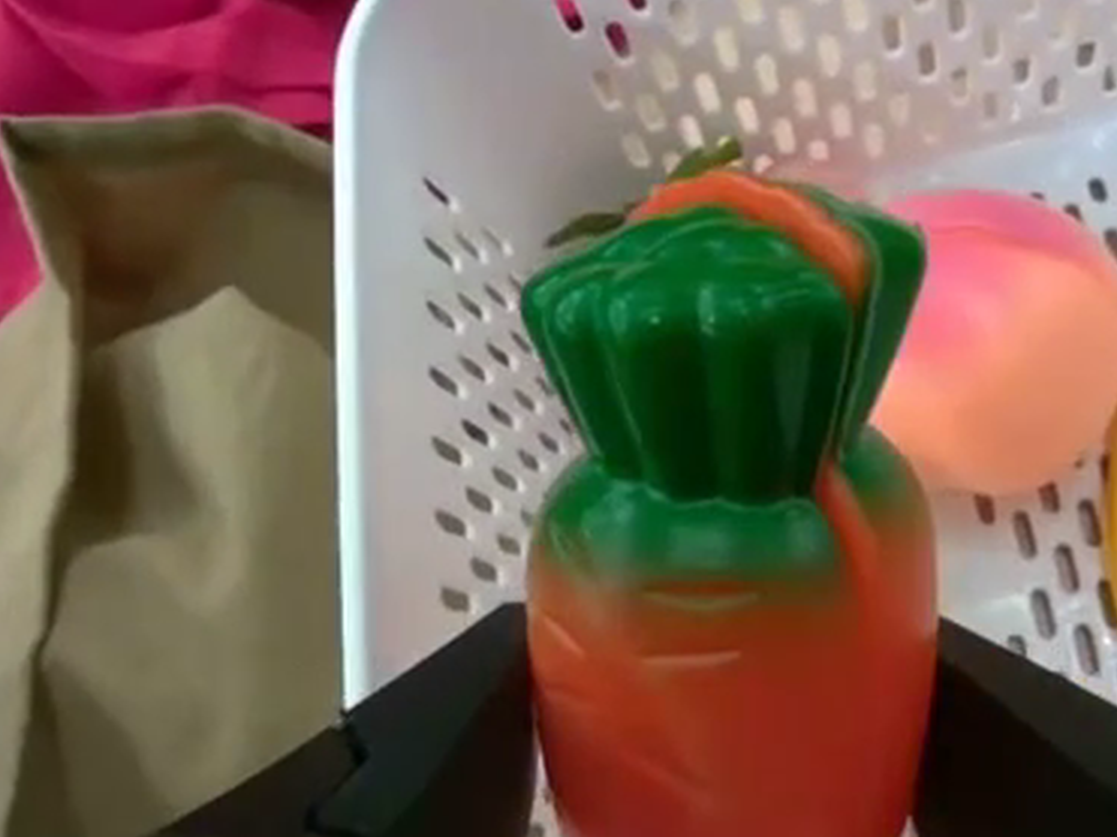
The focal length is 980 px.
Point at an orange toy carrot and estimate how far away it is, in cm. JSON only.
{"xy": [727, 675], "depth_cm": 8.6}
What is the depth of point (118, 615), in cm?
17.6
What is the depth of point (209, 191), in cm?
21.5
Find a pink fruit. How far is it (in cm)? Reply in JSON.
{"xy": [998, 347], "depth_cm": 14.6}
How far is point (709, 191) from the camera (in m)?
0.09
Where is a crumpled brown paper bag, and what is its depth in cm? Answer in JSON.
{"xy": [106, 528], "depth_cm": 18.0}
